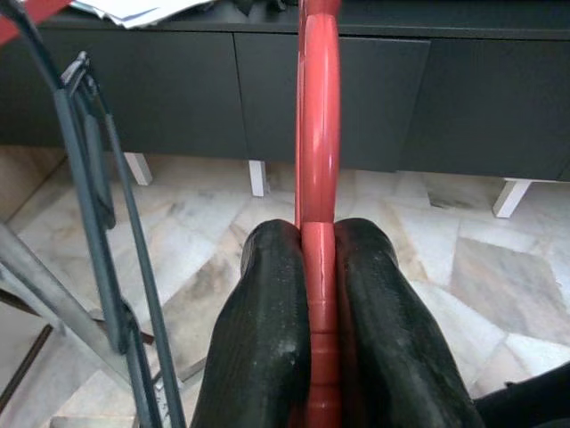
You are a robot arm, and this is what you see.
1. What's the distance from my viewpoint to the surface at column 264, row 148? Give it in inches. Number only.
35
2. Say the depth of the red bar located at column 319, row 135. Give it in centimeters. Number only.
9
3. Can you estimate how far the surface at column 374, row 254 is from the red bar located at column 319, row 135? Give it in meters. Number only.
0.03
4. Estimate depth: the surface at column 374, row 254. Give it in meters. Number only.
0.08
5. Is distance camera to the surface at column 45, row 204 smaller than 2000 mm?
yes
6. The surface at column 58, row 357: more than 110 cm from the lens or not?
no
